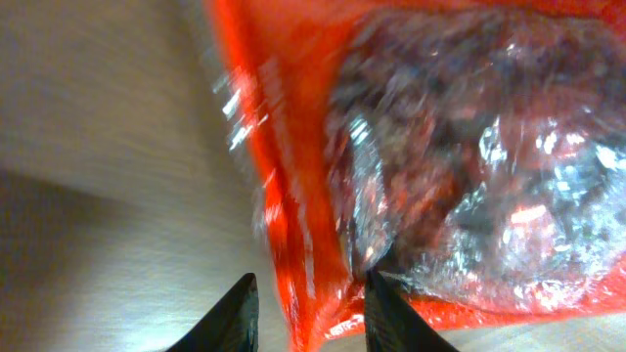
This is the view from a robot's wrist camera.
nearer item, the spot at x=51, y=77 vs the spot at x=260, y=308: The spot at x=51, y=77.
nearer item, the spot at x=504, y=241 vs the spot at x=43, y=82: The spot at x=43, y=82.
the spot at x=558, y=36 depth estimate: 3.7 inches.
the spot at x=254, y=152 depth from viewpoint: 3.7 inches.
